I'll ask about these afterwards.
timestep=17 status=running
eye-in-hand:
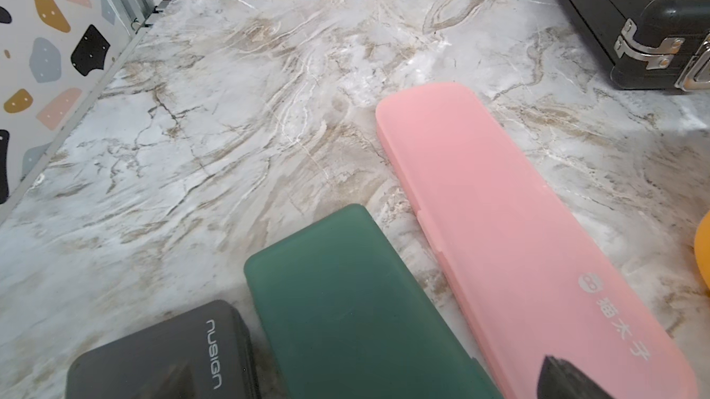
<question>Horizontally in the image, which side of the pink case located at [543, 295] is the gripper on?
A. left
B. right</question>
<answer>A</answer>
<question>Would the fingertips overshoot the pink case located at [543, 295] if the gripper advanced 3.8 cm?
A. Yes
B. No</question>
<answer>B</answer>
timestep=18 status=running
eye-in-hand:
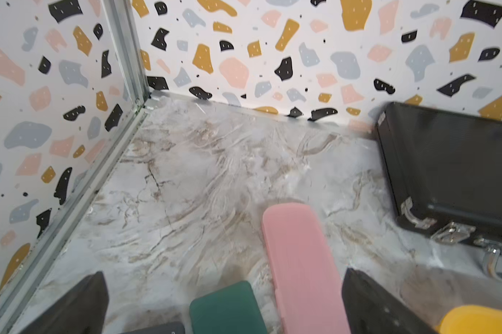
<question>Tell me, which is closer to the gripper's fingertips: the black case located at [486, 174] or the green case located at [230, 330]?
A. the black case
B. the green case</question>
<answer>B</answer>
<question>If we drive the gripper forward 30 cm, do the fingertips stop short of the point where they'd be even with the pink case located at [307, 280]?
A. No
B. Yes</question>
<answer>A</answer>
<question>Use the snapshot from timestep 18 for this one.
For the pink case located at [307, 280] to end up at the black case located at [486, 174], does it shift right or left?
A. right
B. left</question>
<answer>A</answer>
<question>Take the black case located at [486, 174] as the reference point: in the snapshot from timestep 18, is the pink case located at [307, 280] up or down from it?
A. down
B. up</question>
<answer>A</answer>
